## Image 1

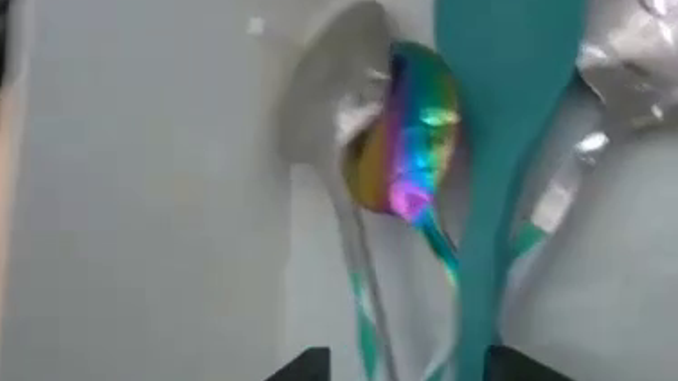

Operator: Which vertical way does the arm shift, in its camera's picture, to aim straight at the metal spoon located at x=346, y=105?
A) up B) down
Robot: A
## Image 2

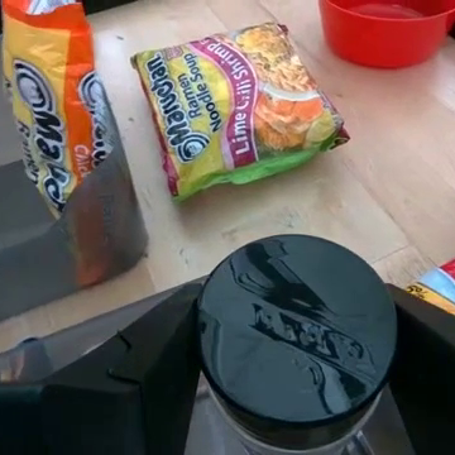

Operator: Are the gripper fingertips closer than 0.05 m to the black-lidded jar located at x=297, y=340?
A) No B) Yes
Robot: B
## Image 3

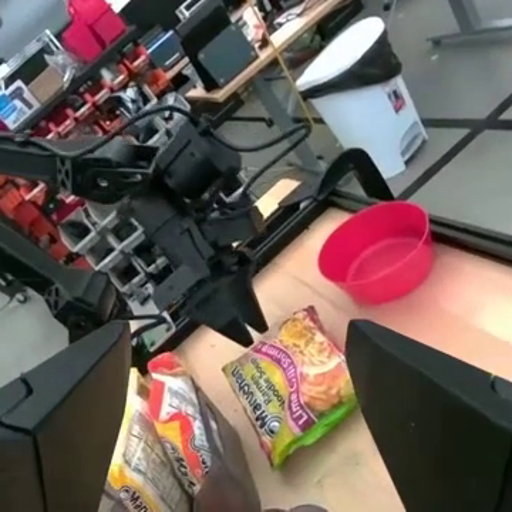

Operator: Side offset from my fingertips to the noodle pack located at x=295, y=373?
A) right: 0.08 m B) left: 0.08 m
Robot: A
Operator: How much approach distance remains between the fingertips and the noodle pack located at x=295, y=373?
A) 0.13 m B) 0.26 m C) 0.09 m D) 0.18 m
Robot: B
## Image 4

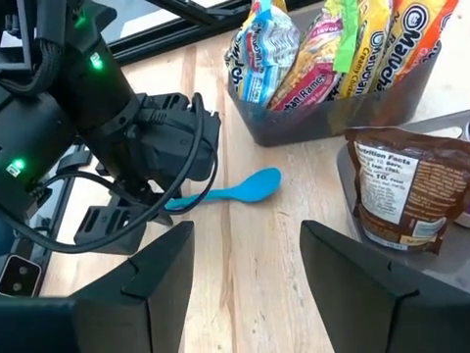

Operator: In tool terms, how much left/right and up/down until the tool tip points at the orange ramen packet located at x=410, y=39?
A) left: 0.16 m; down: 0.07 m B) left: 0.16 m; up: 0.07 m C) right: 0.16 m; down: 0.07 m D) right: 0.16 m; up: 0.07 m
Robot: D
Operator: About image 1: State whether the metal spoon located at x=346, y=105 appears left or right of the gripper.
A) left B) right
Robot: A
